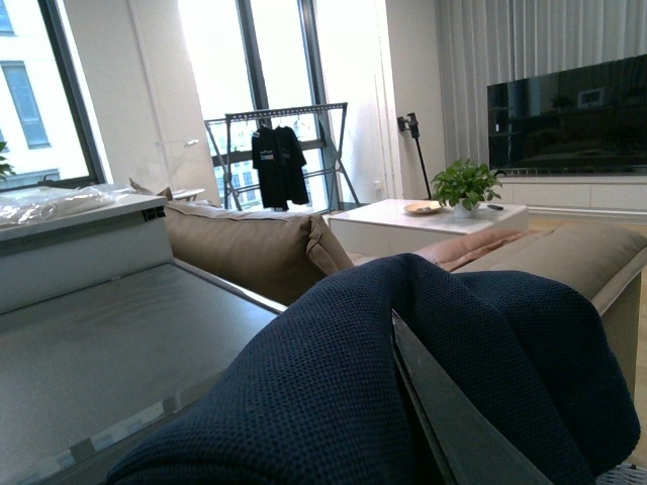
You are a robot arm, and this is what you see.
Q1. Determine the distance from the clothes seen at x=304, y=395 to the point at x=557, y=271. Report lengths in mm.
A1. 890 mm

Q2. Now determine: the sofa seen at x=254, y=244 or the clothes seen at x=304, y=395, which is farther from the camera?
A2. The sofa

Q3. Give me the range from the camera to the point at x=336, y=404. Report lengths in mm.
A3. 65 mm

